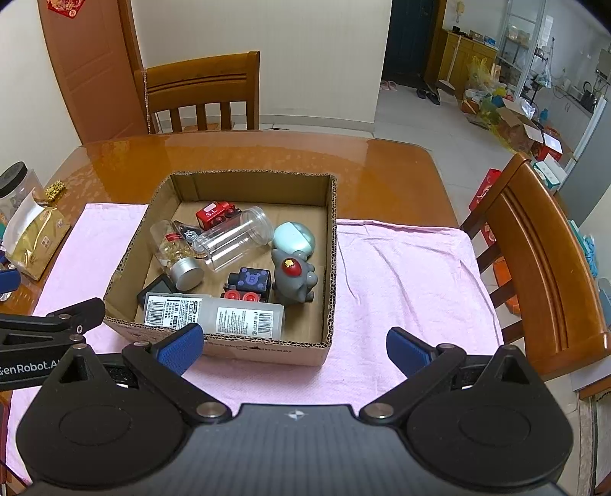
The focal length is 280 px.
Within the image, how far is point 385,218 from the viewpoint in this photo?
443mm

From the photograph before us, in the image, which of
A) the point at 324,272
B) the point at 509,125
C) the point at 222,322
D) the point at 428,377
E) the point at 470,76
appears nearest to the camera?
the point at 428,377

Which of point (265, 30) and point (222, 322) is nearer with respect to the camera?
point (222, 322)

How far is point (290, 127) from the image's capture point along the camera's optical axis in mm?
2025

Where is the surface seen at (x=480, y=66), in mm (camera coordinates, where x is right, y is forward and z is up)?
(2181, 2231, 2337)

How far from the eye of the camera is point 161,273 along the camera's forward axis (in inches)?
13.97

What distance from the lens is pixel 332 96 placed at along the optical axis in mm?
1831

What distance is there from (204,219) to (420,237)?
1.060ft

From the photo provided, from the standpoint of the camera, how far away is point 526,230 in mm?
381

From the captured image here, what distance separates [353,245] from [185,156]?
0.396m

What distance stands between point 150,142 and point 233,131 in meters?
0.208

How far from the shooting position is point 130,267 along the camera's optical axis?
311 mm

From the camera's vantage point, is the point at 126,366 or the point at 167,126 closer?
the point at 126,366

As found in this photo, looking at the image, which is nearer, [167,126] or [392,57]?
[167,126]

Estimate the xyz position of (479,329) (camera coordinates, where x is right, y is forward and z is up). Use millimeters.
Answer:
(252, 326, -93)

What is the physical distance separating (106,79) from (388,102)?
2.471 meters

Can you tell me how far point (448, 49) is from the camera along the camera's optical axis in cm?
225.9

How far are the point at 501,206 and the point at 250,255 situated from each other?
0.467 meters

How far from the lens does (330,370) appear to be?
12.09 inches

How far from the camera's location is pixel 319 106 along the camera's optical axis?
6.267 ft

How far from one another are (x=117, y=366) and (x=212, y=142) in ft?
1.910

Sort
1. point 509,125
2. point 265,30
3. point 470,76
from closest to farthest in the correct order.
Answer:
point 265,30 < point 509,125 < point 470,76

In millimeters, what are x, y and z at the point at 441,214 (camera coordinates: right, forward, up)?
(256, 453, 85)
